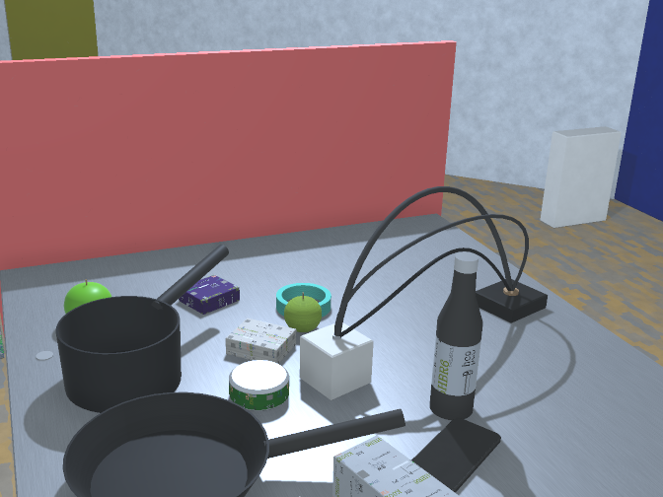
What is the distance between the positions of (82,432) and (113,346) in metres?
0.258

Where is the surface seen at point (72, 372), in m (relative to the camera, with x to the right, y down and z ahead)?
(-0.350, 0.167, 1.065)

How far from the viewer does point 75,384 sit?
1071 mm

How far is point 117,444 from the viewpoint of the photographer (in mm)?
1003

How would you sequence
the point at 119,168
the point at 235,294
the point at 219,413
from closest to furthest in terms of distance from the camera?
the point at 219,413 → the point at 235,294 → the point at 119,168

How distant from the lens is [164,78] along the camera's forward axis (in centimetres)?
146.1

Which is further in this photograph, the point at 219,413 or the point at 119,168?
the point at 119,168

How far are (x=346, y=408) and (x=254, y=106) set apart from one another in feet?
2.276

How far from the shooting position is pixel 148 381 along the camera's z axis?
42.27 inches

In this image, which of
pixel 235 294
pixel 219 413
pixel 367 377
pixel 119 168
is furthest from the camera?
pixel 119 168

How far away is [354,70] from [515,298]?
1.874 ft

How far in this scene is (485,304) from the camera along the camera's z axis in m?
1.376

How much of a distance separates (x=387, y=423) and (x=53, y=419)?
450mm

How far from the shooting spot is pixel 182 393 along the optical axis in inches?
41.13

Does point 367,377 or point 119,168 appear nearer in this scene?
point 367,377

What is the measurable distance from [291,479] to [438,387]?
0.797ft

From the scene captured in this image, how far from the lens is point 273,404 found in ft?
3.571

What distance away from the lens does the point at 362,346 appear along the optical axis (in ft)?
3.681

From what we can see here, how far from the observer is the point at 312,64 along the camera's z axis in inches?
61.57

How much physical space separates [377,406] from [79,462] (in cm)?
40.3

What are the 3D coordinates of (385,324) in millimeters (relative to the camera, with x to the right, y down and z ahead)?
(90, 128, 1326)

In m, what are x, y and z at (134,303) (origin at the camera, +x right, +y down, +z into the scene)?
(-0.297, 0.083, 1.191)
